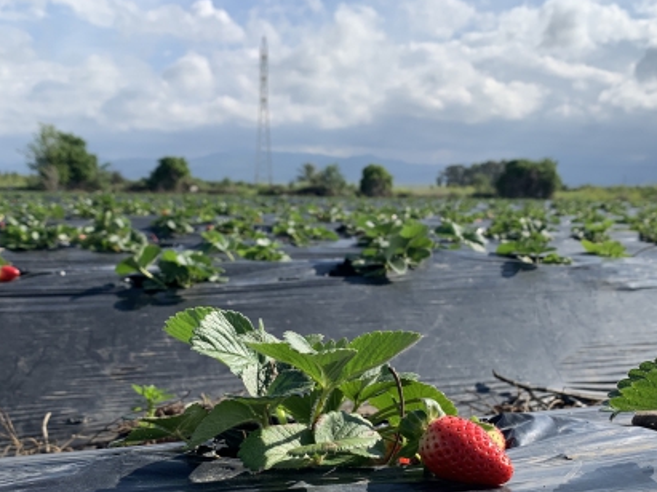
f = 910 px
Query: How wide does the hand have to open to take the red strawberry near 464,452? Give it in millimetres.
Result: 29
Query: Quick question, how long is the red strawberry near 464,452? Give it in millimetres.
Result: 44
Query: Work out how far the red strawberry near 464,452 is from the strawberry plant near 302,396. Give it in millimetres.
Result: 79
